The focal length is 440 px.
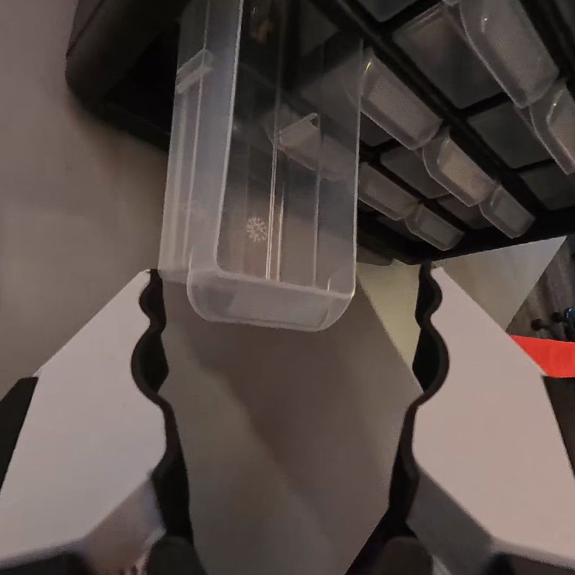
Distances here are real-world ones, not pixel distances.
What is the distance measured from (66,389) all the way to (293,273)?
3.67 inches

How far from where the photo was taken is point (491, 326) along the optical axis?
10.1 cm

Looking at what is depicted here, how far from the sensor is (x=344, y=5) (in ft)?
0.495

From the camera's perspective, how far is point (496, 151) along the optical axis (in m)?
0.221

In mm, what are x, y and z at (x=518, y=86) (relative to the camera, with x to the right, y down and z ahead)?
(84, -72, 164)

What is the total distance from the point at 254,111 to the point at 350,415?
0.204 m

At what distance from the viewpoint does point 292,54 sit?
176mm

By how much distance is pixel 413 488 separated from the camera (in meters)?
0.068

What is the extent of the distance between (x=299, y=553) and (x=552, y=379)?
21.6 cm

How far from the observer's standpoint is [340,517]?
0.273 meters

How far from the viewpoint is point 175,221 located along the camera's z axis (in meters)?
0.135

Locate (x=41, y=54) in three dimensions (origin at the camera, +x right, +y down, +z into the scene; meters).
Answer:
(-0.102, -0.096, 0.191)

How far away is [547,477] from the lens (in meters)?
0.066

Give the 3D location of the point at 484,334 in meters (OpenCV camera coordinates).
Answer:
(0.045, 0.011, 0.099)

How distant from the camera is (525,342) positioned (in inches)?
69.42
